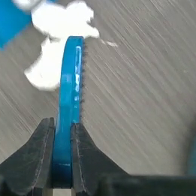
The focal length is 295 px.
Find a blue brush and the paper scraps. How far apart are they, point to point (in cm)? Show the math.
Blue brush: at (70, 89), depth ≈ 15.8 cm
Paper scraps: at (44, 69), depth ≈ 35.5 cm
Gap across the image ≈ 3.9 cm
Depth gap = 35.5 - 15.8 = 19.7 cm
Distance = √(gap across the image² + depth gap²) = √(3.9² + 19.7²) = 20.1 cm
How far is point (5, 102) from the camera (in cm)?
34.0
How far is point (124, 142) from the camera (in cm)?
36.2
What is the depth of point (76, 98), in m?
0.16
